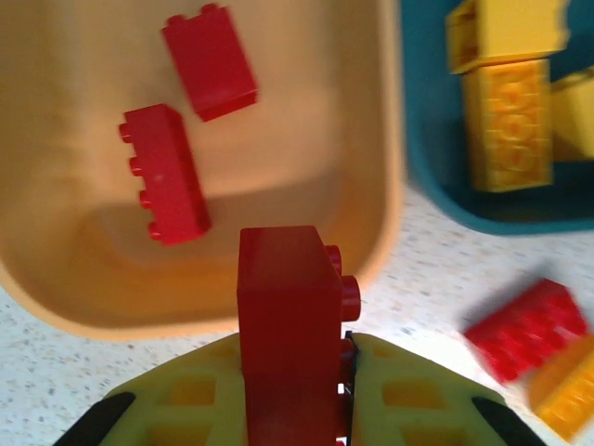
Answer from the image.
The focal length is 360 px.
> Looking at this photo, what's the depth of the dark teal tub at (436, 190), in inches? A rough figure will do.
6
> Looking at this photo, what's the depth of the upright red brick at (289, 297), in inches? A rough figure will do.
2
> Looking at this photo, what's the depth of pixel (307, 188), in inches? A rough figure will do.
8
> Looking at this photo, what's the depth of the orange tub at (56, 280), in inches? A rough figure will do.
6
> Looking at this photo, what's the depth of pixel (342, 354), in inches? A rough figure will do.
3
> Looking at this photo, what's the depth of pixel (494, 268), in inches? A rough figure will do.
9
